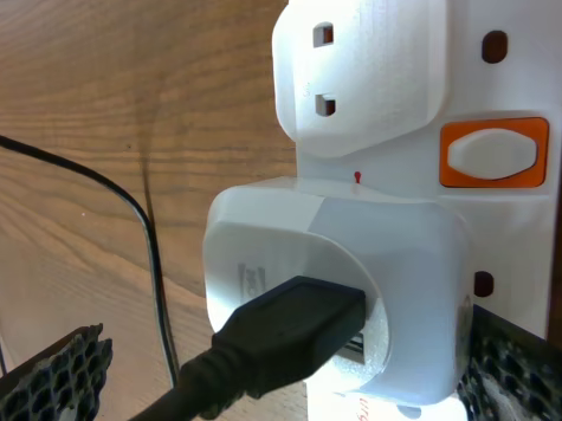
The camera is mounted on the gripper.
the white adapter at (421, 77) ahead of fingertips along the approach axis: 23mm
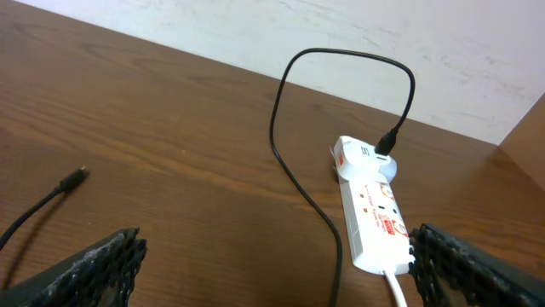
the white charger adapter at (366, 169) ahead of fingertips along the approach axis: 214mm
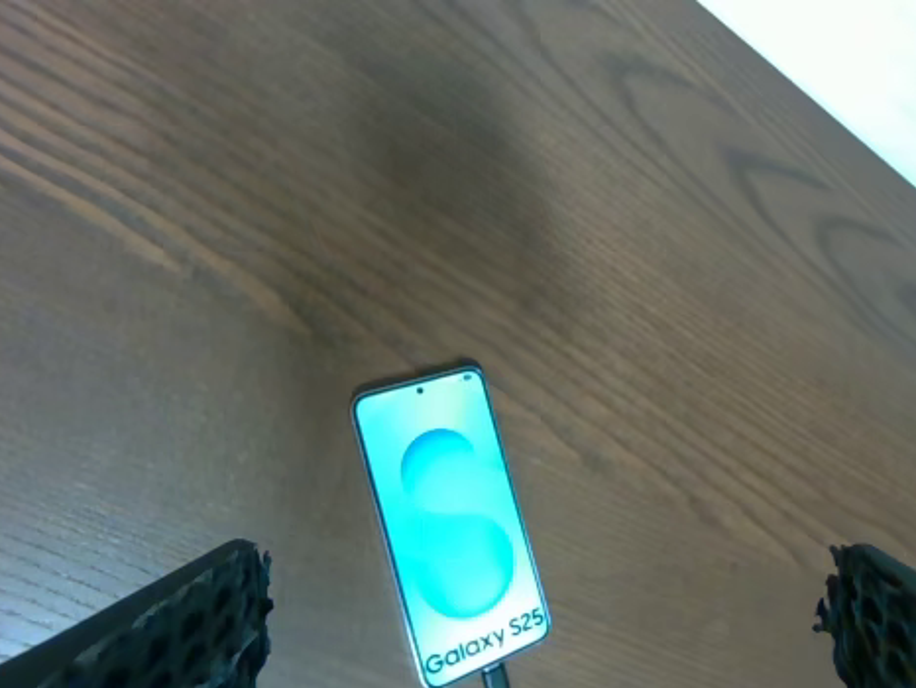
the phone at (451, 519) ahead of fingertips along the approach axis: 177mm
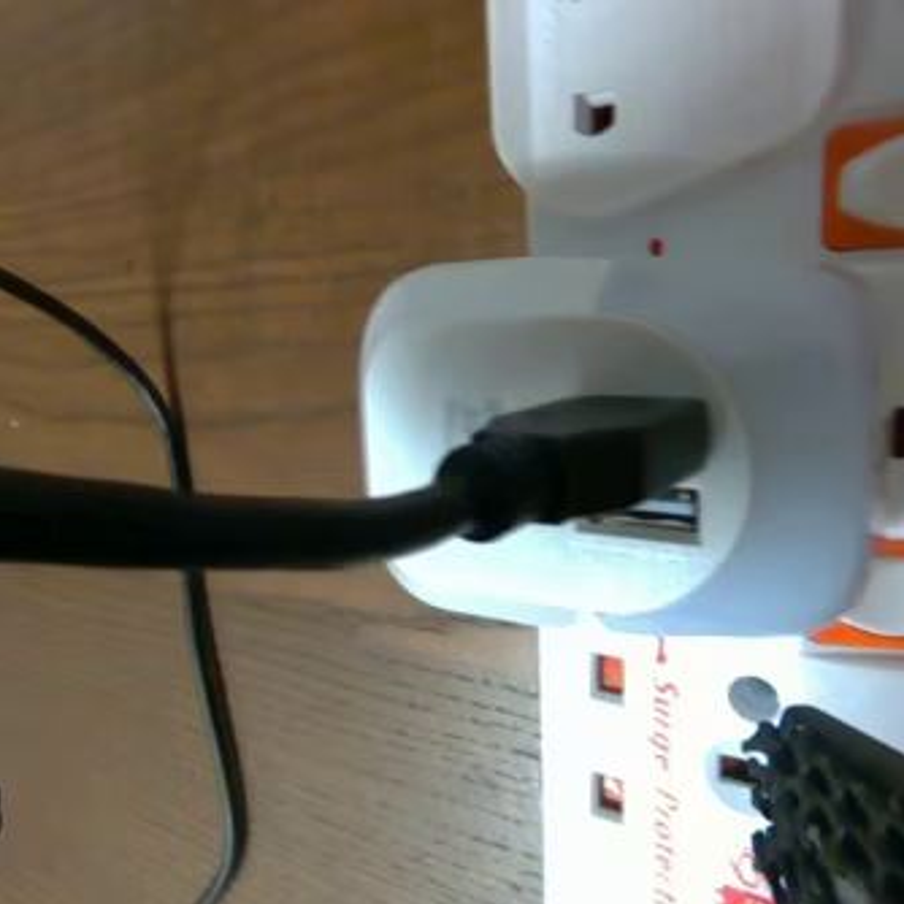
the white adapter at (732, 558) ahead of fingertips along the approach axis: 14mm
